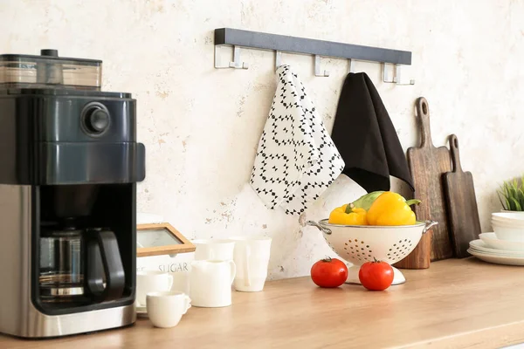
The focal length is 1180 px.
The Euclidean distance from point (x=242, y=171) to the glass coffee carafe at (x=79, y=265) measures 61.8 centimeters.
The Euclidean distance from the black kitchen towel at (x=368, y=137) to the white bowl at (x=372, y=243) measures 32.6 centimeters.
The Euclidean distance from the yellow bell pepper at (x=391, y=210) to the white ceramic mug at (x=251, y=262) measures 33.2 centimeters.
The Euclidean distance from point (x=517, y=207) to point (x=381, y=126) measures 58.0 centimeters.
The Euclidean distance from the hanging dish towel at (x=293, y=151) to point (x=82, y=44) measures 54.8 centimeters.
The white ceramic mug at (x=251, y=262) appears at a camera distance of 253.3 centimeters.
